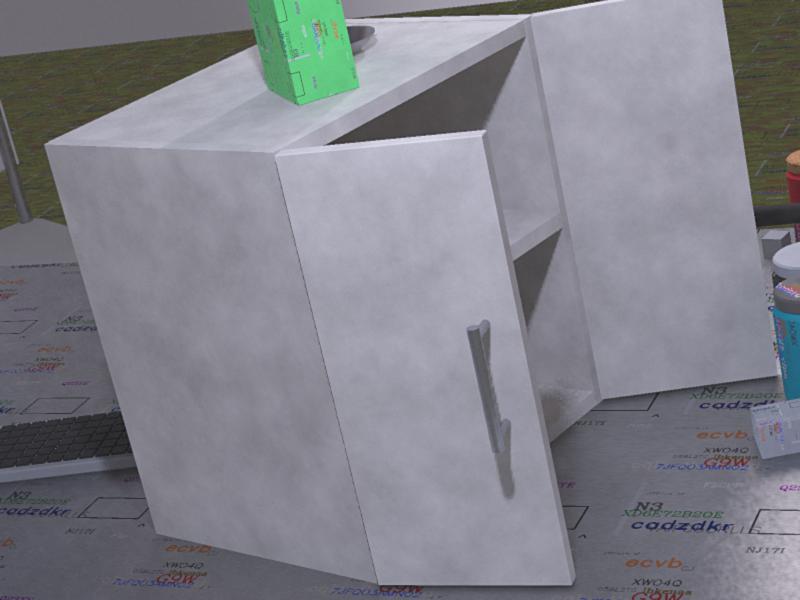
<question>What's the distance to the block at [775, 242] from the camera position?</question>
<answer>about 7.3ft</answer>
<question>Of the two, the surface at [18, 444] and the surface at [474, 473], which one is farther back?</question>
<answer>the surface at [18, 444]</answer>
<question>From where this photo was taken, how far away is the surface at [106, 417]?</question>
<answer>about 7.1ft</answer>
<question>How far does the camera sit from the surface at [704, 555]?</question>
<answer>about 5.4ft</answer>
